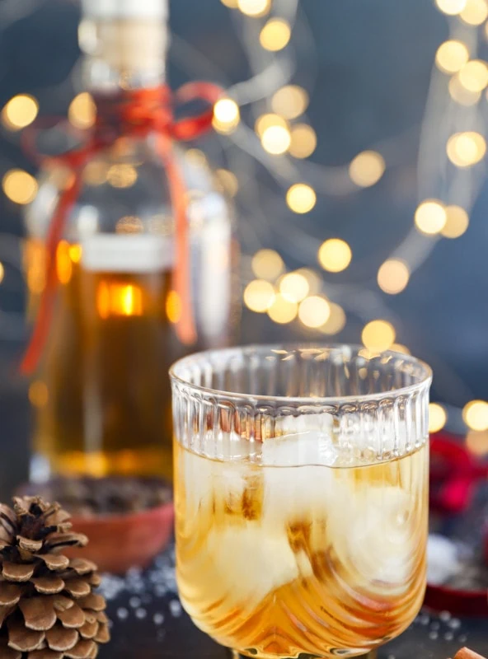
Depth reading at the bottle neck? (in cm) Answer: Approximately 62cm
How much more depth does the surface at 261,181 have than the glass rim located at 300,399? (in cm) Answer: Approximately 28cm
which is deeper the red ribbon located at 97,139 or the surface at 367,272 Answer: The surface at 367,272
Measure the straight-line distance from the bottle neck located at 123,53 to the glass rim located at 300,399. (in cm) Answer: Approximately 22cm
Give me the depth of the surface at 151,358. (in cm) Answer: Approximately 63cm
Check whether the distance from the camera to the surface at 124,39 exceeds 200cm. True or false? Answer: False
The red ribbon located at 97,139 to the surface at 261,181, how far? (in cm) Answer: Approximately 14cm
